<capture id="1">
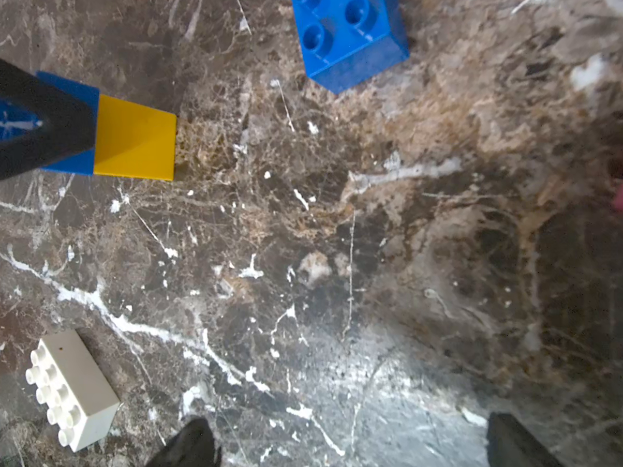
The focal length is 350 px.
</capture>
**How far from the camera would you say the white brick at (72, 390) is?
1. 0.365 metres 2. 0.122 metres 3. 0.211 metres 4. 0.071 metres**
3

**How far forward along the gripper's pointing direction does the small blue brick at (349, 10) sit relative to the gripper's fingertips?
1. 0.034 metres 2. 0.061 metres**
2

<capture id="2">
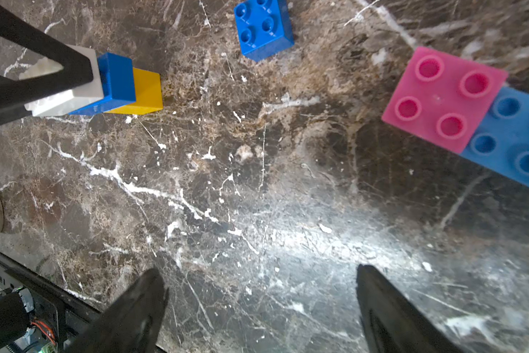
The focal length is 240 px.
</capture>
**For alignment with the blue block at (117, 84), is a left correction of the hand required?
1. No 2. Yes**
2

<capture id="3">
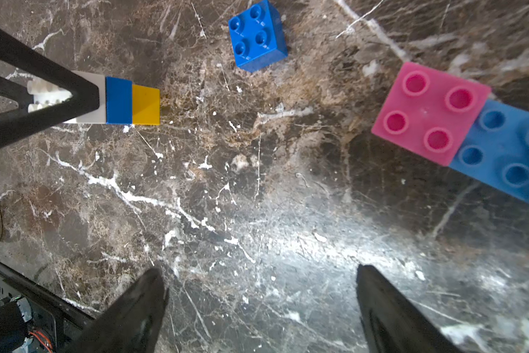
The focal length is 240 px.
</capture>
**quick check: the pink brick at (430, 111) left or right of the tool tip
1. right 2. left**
1

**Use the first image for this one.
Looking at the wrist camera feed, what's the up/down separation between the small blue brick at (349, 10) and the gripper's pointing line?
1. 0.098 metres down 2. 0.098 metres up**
2

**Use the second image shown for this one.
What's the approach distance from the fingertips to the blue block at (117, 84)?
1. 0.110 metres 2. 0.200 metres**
1

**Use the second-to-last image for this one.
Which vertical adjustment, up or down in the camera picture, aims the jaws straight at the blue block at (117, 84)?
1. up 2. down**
1

